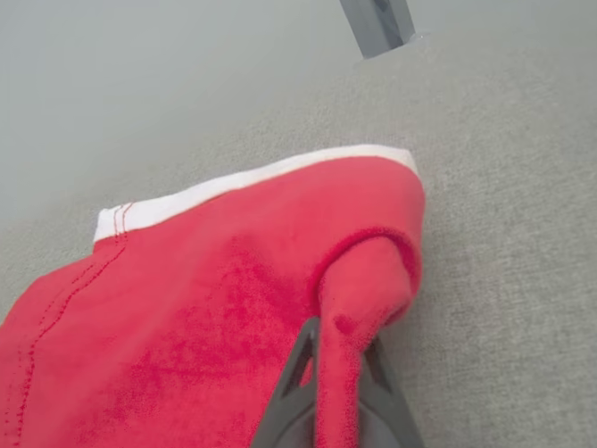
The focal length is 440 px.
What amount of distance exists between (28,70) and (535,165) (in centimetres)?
70.1

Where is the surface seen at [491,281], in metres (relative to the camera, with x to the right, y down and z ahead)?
(0.058, 0.017, 0.128)

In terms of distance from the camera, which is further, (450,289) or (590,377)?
(450,289)

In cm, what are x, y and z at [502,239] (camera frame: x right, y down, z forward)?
(6.5, 0.5, 13.7)

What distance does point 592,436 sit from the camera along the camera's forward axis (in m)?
0.088

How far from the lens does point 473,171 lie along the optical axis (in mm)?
165

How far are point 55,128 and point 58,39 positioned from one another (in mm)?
144

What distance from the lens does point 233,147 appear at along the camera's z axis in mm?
291

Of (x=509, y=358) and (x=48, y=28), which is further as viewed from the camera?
(x=48, y=28)

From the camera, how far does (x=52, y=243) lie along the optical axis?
337 millimetres

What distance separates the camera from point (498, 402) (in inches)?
4.06

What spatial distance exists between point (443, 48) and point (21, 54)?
0.606m

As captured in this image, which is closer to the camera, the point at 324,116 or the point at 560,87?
the point at 560,87

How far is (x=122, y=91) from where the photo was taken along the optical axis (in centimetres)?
66.1

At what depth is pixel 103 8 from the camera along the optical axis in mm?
590

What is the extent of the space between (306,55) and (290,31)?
3.5 centimetres

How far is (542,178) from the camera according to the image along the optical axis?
0.146 metres
